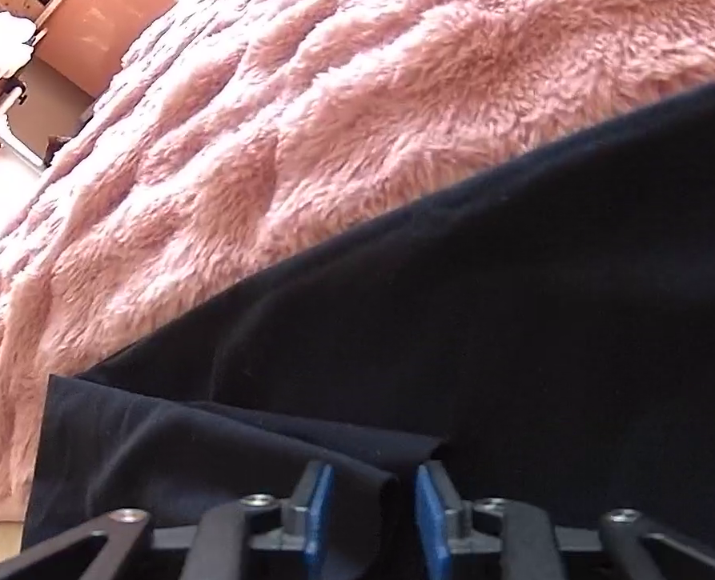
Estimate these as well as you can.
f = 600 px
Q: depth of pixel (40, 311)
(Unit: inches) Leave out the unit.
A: 15.6
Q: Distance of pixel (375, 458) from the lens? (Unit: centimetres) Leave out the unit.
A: 18.1
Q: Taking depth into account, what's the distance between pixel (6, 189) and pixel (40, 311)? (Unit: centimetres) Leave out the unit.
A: 142.3
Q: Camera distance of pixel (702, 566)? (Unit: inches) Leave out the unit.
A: 2.6
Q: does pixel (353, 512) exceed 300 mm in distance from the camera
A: Nope.
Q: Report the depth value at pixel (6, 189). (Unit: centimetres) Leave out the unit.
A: 153.0
